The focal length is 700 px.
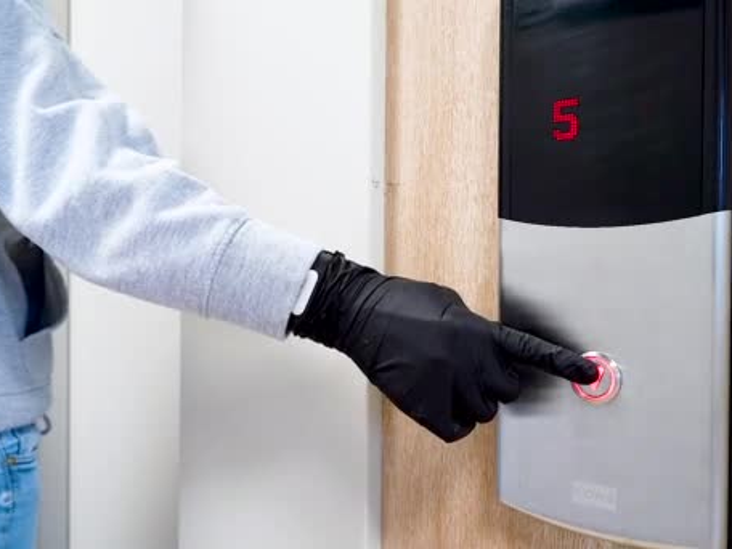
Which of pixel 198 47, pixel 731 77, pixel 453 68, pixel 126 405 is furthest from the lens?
pixel 126 405

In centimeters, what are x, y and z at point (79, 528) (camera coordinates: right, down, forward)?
(-42, 37, 99)

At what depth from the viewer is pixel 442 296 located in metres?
0.55

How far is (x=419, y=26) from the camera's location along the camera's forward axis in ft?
2.10

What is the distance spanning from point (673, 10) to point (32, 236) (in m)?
0.46

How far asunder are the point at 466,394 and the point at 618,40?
0.90 ft

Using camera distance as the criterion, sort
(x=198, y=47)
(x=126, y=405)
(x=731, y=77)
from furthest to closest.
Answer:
(x=126, y=405), (x=198, y=47), (x=731, y=77)

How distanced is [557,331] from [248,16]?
1.45ft

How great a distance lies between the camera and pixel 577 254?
0.52 meters

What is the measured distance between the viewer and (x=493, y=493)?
61 cm

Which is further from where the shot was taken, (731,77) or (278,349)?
(278,349)

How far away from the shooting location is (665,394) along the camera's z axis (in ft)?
1.61

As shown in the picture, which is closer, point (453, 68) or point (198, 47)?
point (453, 68)

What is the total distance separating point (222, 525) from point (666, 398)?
1.55ft

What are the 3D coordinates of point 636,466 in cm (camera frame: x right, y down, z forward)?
(19, 14, 50)

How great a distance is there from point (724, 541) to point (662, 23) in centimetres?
35

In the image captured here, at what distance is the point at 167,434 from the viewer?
1.04 meters

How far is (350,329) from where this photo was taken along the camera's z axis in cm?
54

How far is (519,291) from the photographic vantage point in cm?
56

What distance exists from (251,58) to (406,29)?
0.54ft

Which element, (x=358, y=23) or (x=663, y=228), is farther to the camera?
(x=358, y=23)

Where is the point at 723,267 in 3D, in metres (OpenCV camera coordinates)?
(0.23, 0.00, 0.47)

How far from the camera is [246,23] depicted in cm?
71
